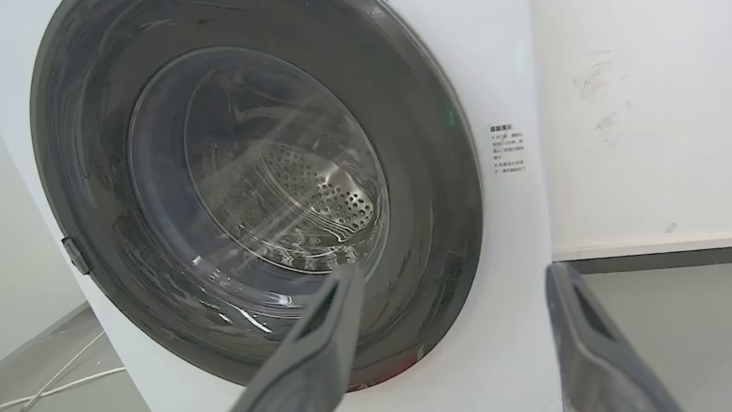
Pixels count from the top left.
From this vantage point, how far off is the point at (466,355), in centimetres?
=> 52.7 centimetres
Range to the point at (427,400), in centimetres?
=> 57.1 centimetres
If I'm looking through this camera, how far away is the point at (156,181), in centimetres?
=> 60.4 centimetres
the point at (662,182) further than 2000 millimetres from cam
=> no
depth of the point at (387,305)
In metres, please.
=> 0.494 metres
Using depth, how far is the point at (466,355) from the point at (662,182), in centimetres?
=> 70.1 centimetres
